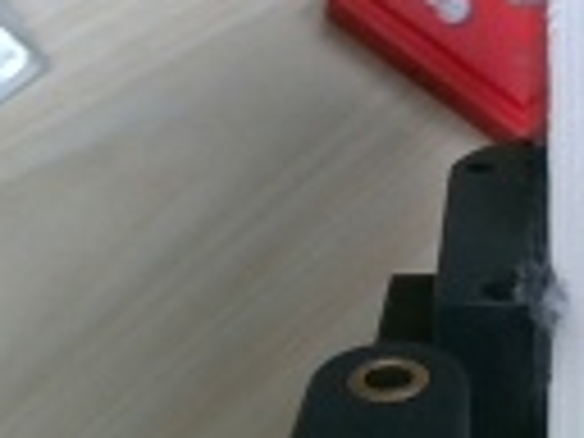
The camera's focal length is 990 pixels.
[request] Which one is less deep in the scene, the surface at column 248, row 257 or the surface at column 581, row 29?
[reply] The surface at column 581, row 29.
[request] Camera-to-surface at column 472, row 111 range? Give it in cm.
[reply] Approx. 25.9 centimetres.
[request] Give the depth of the surface at column 148, row 29 relative to the camera. Give it in cm.
[reply] Approx. 26.3 centimetres.
[request] Does the camera see the surface at column 481, row 390 at a greater distance than the surface at column 244, row 371? Answer yes or no.
[reply] No.
[request] Is the surface at column 111, row 326 more than 48 centimetres from where the picture was taken? Answer yes or no.
[reply] No.
